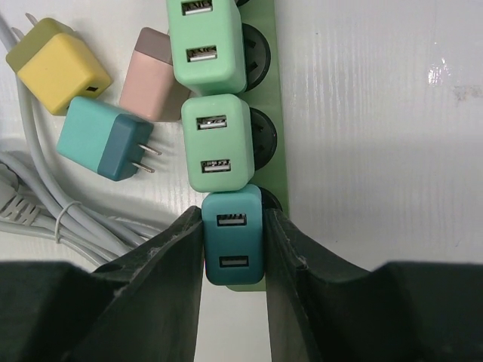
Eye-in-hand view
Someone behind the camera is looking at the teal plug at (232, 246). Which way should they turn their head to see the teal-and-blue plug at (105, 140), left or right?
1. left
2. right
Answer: 1
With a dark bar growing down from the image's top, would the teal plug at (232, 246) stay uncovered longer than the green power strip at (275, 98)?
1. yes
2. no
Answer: 1
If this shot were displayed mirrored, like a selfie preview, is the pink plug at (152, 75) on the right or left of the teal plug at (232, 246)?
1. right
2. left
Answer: 1
